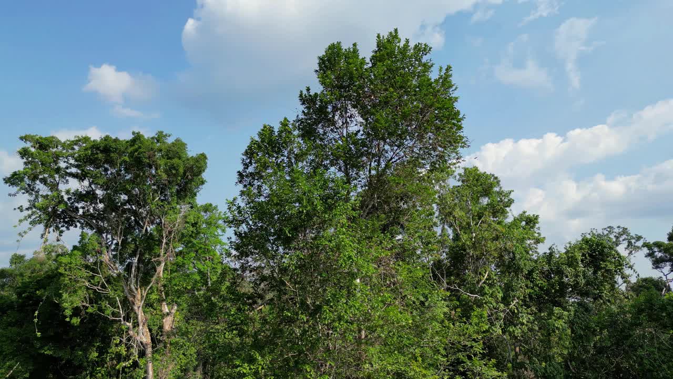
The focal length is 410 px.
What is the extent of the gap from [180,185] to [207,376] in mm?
10010

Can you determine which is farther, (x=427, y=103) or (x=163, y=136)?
(x=163, y=136)

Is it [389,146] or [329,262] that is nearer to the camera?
[329,262]

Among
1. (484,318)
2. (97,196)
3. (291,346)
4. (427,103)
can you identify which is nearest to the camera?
(291,346)

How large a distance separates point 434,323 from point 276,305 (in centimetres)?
440

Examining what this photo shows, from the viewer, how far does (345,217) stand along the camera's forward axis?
30.1ft

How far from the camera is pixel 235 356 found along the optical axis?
9391 mm

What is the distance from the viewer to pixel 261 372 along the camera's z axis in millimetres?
8586

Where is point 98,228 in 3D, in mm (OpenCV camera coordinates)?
(-10646, 1729, 18156)

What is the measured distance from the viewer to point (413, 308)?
12164mm

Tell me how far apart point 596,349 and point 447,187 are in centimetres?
824

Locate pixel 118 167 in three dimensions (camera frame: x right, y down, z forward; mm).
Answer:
(-9607, -983, 17844)

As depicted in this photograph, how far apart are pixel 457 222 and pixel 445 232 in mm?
734

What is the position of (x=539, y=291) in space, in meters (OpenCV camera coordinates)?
(8.53, 4.27, 17.03)

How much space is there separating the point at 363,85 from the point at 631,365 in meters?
11.3

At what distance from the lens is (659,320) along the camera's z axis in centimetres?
1147

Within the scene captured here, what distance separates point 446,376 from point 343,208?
6.44 m

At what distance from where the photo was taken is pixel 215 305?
1045cm

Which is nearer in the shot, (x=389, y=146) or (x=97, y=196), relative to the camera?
(x=389, y=146)

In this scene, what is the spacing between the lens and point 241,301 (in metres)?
10.2

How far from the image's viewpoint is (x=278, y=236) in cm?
957

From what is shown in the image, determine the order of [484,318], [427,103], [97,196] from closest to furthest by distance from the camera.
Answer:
[427,103]
[484,318]
[97,196]

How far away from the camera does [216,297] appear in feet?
35.0
